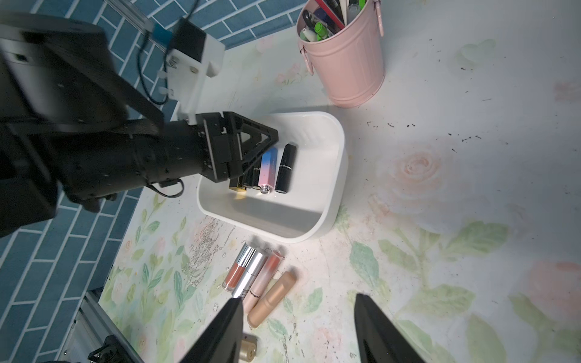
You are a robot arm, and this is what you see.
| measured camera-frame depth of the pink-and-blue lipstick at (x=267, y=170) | 0.35 m |
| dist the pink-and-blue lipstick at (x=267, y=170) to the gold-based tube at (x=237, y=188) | 0.07 m |
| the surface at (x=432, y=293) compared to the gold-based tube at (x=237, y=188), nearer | the surface at (x=432, y=293) |
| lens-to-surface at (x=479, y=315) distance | 0.19 m |
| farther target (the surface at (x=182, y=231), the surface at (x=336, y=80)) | the surface at (x=182, y=231) |
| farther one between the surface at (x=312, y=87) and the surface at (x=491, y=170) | the surface at (x=312, y=87) |
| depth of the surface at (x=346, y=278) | 0.26 m |
